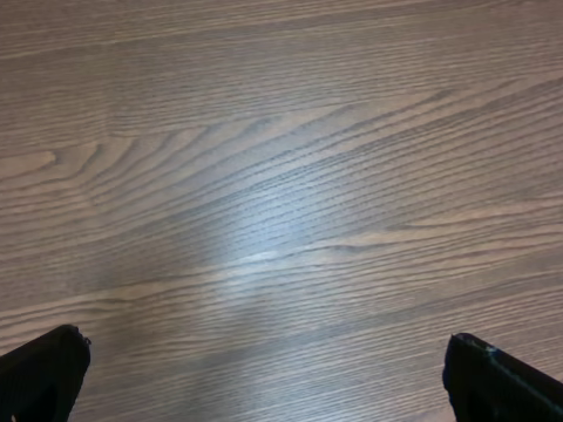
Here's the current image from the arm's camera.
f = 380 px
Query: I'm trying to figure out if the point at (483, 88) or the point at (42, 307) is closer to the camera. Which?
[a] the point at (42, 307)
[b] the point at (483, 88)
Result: a
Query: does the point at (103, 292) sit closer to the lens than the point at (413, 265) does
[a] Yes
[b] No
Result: a
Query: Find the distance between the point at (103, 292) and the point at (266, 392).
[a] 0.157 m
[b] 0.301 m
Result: a
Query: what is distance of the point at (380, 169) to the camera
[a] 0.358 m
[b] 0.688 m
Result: a
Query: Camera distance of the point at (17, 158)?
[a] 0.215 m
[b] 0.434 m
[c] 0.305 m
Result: c
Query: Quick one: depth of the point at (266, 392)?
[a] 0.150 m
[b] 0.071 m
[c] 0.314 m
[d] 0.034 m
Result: c
